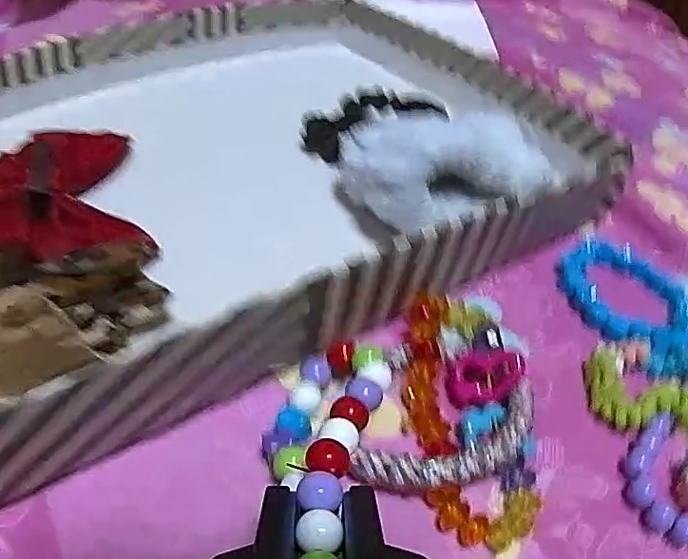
[request] What's the z-distance of pixel 170,270 from the camera?
[reply] 19.8 centimeters
[request] What's the z-distance of pixel 443,384 from the camera?
[reply] 17.5 centimeters
[request] What's the z-distance of pixel 602,467 from the camera?
[reply] 16.0 centimeters
[request] What's the z-distance of pixel 154,390 from the camera?
[reply] 13.6 centimeters
[request] What's the z-distance of pixel 34,483 from the camera?
[reply] 12.8 centimeters
[request] What's the z-distance of pixel 265,14 from the camera?
[reply] 33.8 centimeters
